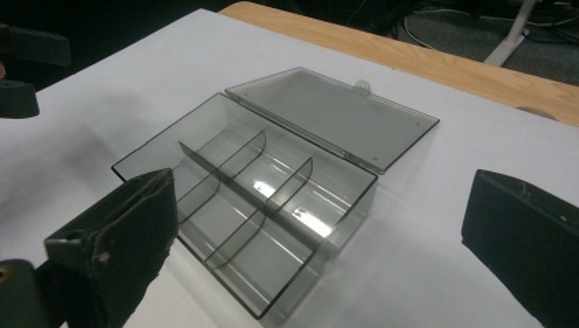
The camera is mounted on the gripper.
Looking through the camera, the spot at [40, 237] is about 10.4 inches away.
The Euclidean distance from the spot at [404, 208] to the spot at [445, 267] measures 2.0 inches.
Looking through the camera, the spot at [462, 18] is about 64.2 inches away.
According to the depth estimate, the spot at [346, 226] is 8.0 inches from the camera.
